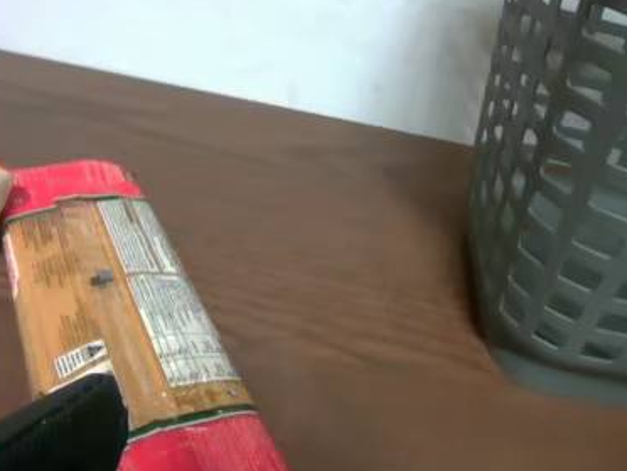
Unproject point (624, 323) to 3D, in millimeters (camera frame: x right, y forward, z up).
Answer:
(168, 278, -48)

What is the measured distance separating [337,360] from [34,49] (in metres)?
0.508

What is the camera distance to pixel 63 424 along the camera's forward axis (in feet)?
0.284

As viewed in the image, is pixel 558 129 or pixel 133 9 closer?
pixel 558 129

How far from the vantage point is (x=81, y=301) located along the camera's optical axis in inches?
11.67

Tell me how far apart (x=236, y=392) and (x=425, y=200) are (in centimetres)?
29.0

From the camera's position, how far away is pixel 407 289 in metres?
0.387

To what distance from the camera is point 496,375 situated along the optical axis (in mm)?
332

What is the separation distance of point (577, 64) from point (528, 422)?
0.660ft

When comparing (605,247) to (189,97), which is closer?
(605,247)

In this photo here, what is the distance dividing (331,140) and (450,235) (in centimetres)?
17.7

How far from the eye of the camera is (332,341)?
13.31 inches

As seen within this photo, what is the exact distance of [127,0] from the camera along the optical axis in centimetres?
57.8

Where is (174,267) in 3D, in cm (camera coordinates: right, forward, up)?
(-7.9, 33.1, -1.8)

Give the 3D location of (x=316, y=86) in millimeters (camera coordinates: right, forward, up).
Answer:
(4, 604, 164)

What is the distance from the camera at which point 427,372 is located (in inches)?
12.89

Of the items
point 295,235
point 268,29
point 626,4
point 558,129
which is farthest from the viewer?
point 268,29

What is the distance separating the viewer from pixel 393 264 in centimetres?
40.9

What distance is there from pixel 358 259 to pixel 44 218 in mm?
204

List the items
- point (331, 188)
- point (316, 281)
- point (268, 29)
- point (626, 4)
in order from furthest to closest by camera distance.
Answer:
point (268, 29)
point (331, 188)
point (316, 281)
point (626, 4)

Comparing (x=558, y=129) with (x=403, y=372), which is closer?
(x=558, y=129)

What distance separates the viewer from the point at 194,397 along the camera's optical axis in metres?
0.254

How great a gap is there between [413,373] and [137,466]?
0.532 feet
